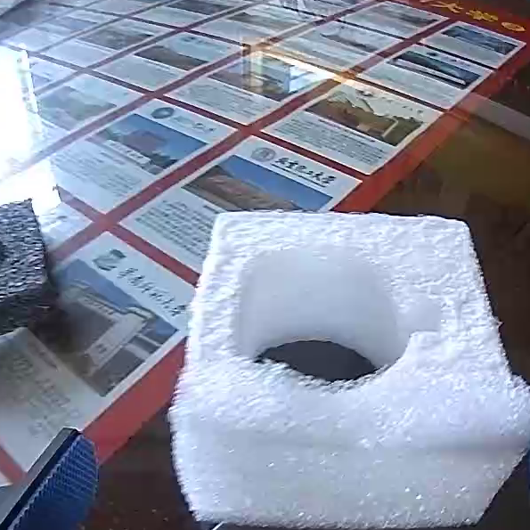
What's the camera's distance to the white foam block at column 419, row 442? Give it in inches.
That's 4.5 in.

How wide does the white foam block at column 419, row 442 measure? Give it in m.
I'd estimate 0.080 m.

